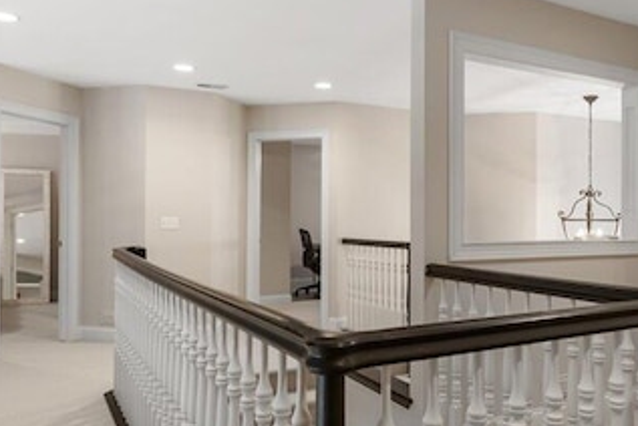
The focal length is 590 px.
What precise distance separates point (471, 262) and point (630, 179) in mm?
1486

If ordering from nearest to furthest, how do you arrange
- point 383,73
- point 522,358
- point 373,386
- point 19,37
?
point 522,358 < point 373,386 < point 19,37 < point 383,73

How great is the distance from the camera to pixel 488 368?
2.42 meters

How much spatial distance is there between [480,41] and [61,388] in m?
3.67

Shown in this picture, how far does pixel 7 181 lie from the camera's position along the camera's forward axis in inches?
384

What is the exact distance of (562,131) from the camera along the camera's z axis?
7.27m

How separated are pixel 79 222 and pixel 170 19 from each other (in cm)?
295

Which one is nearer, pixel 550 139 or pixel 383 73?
pixel 383 73

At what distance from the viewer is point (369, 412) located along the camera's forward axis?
3.43 meters

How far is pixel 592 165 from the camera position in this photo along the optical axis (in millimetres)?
7277

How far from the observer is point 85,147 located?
20.6 ft

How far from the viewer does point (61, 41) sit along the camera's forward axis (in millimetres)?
4575

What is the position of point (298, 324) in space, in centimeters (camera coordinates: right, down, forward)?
(-4, 23, 123)

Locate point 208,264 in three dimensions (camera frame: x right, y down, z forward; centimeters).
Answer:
(-117, 56, 659)

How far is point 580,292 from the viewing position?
2.10 meters

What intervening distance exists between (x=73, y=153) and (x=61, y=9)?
2.62 metres

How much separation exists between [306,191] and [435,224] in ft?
22.6

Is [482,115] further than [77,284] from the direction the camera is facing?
Yes

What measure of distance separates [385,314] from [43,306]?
5216mm

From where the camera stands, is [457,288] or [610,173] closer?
[457,288]

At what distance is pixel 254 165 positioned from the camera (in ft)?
23.2

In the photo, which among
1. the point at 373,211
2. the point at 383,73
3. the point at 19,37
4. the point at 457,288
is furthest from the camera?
the point at 373,211

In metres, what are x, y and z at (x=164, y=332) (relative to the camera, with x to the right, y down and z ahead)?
(-0.61, 0.48, 2.46)
